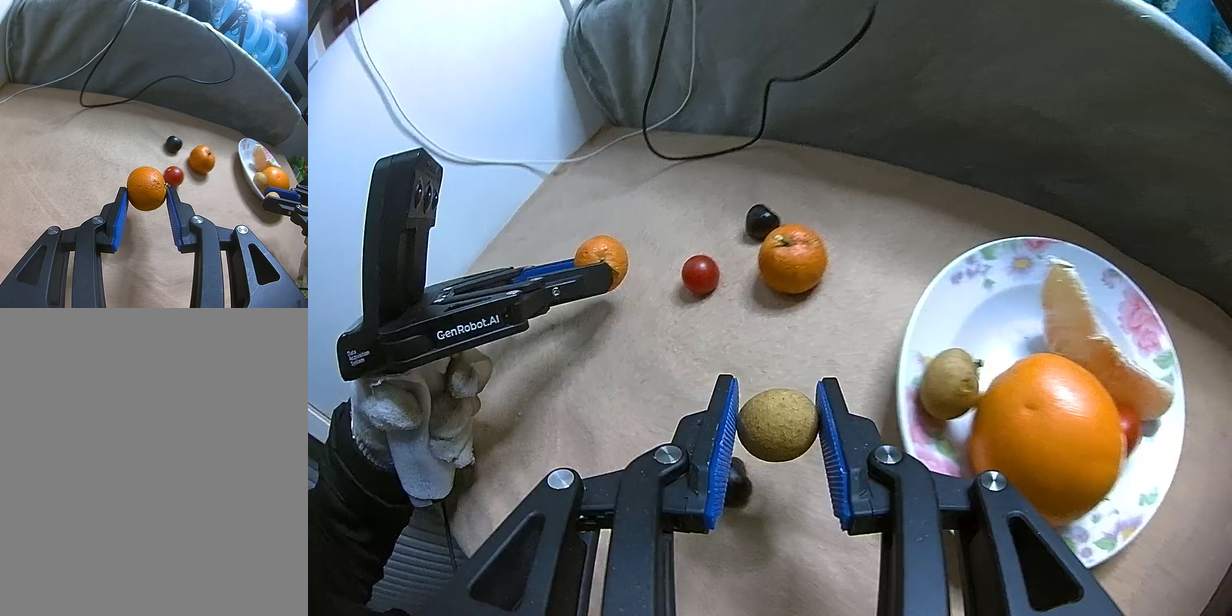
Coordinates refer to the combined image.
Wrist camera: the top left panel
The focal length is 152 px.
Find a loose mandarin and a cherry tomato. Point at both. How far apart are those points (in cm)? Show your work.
Loose mandarin: at (201, 159), depth ≈ 19.9 cm
Cherry tomato: at (173, 176), depth ≈ 17.5 cm
Difference in the image plane ≈ 4.8 cm
Depth difference = 19.9 - 17.5 = 2.4 cm
Straight-line distance = sqrt(difference in the image plane^2 + depth difference^2) = sqrt(4.8^2 + 2.4^2) = 5.4 cm
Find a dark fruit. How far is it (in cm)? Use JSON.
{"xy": [173, 144], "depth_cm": 21.5}
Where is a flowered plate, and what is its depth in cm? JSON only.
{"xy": [246, 171], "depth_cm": 21.3}
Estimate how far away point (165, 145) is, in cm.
22.9
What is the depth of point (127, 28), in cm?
17.8
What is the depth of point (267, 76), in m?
0.23
